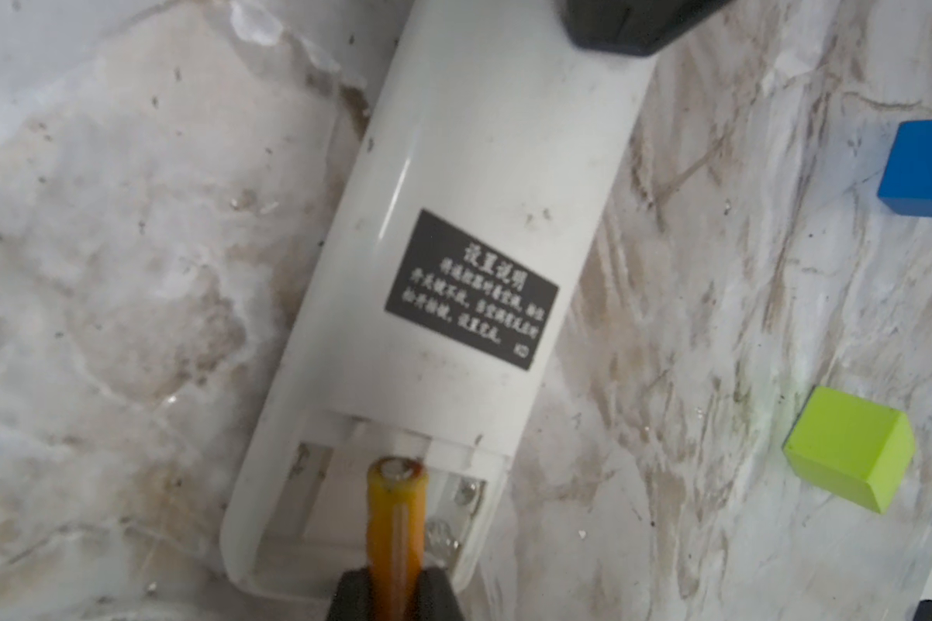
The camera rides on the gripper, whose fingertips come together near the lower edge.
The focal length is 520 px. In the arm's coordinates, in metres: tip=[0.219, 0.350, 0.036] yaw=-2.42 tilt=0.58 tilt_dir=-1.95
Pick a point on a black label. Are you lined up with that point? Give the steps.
Black label: pixel (464, 292)
Spot straight below the gripper: (386, 598)
Error right in the image ≈ 0.015 m
Error up in the image ≈ 0.051 m
Image right, in the arm's axes = (cos(yaw), sin(yaw)) = (cos(-2.42), sin(-2.42)) = (-0.751, -0.661)
Image up, in the arm's axes = (-sin(yaw), cos(yaw)) = (0.661, -0.751)
Move = error right × image right + error up × image up = 0.015 × (-0.751, -0.661) + 0.051 × (0.661, -0.751) = (0.022, -0.048) m
New position = tip + move = (0.219, 0.350) + (0.022, -0.048) = (0.241, 0.302) m
Distance to move = √(0.022² + (-0.048)²) = 0.053 m
Lined up (within 0.02 m)? 0.053 ≥ 0.02, so no
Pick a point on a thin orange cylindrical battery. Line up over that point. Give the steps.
Thin orange cylindrical battery: pixel (397, 476)
Spot straight below the gripper: (386, 598)
Error right in the image ≈ 0.000 m
Error up in the image ≈ 0.024 m
Image right, in the arm's axes = (cos(yaw), sin(yaw)) = (cos(-2.42), sin(-2.42)) = (-0.751, -0.661)
Image up, in the arm's axes = (-sin(yaw), cos(yaw)) = (0.661, -0.751)
Move = error right × image right + error up × image up = 0.000 × (-0.751, -0.661) + 0.024 × (0.661, -0.751) = (0.016, -0.018) m
New position = tip + move = (0.219, 0.350) + (0.016, -0.018) = (0.235, 0.332) m
Distance to move = √(0.016² + (-0.018)²) = 0.024 m
Already lined up (within 0.02 m)? 0.024 ≥ 0.02, so no
